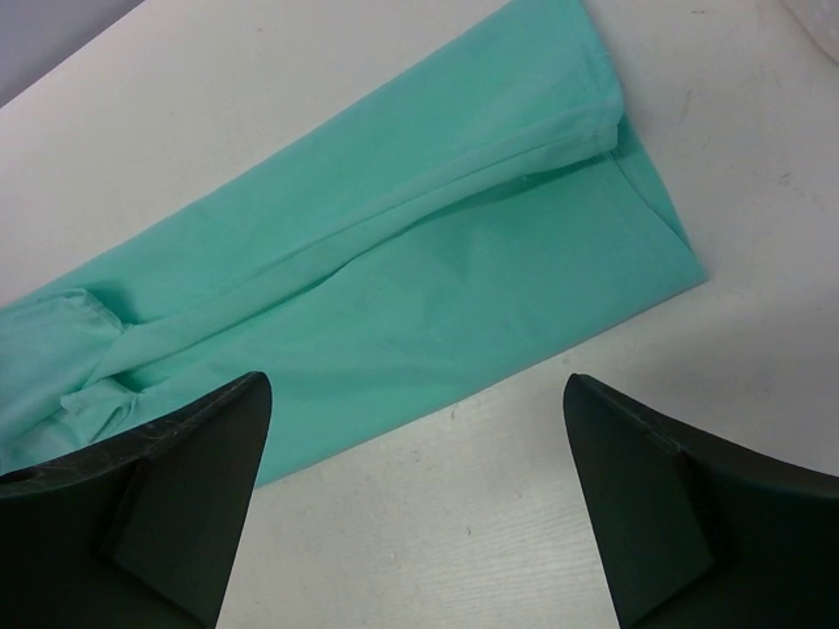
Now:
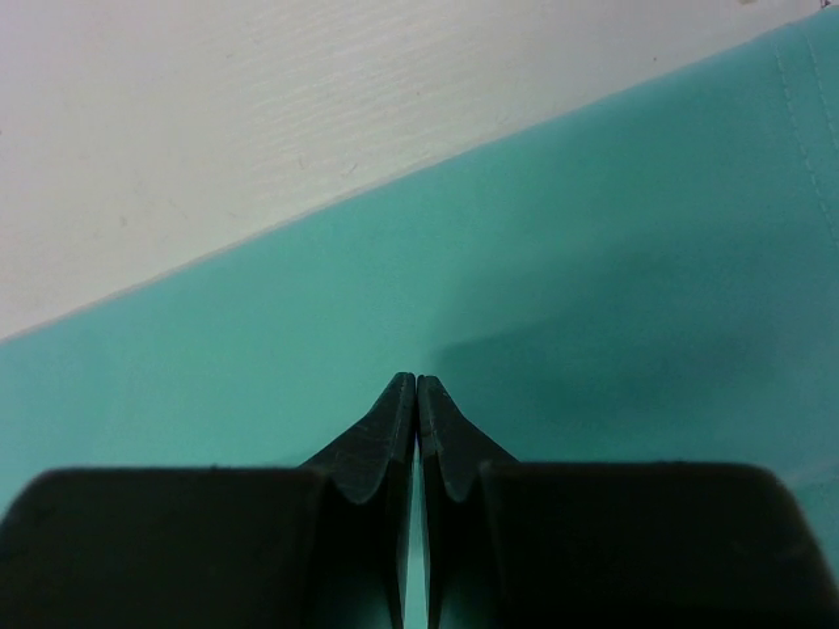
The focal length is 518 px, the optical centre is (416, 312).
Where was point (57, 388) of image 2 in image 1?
[199, 230]
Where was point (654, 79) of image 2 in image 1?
[468, 29]
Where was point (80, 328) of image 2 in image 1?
[215, 196]
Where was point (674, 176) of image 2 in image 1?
[479, 63]
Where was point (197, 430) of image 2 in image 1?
[271, 232]
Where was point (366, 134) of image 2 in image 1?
[353, 76]
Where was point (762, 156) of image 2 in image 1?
[511, 48]
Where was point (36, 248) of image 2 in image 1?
[196, 162]
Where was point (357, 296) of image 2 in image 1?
[350, 146]
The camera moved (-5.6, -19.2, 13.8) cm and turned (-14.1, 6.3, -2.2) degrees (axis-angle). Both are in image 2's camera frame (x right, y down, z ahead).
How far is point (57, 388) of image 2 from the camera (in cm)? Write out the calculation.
Match in image 1: (199, 230)
Lens distortion: small
Corrected for the turn = (199, 230) rotated by (14.1, -6.3, 2.2) degrees = (114, 71)
Disparity in y = 71 - 388 = -317 px
Pixels from centre = 71 - 312 = -241 px
Depth = (focal length * move down - pixels from centre * move ahead) / disparity = (518 * (-19.2) - (-241) * 13.8) / (-317) = (-9945.6 - (-3325.8)) / (-317) = -6619.8 / (-317) = 20.9 cm
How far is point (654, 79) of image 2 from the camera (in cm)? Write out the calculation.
Match in image 1: (468, 29)
Lens distortion: small
Corrected for the turn = (468, 29) rotated by (14.1, -6.3, 2.2) degrees = (431, -162)
Disparity in y = -162 - 79 = -241 px
Pixels from centre = -162 - 312 = -474 px
Depth = (focal length * move down - pixels from centre * move ahead) / disparity = (518 * (-19.2) - (-474) * 13.8) / (-241) = (-9945.6 - (-6541.2)) / (-241) = -3404.4 / (-241) = 14.1 cm
